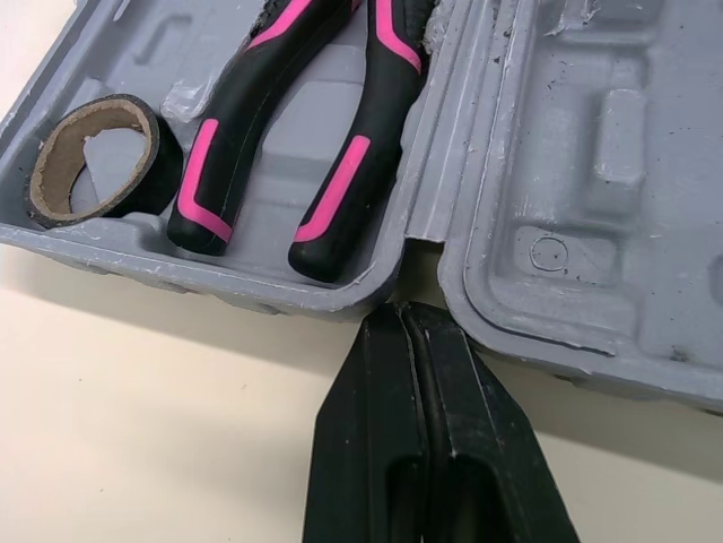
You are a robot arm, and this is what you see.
Query: Let me know the depth of the point at column 591, row 466. (Unit: centimetres) Number only.
Result: 8.3
Query: What's the depth to the point at column 651, row 476, in centimetres? Number only.
Result: 8.1
Query: Does the point at column 289, row 155 lie beyond 20 cm of the camera?
Result: No
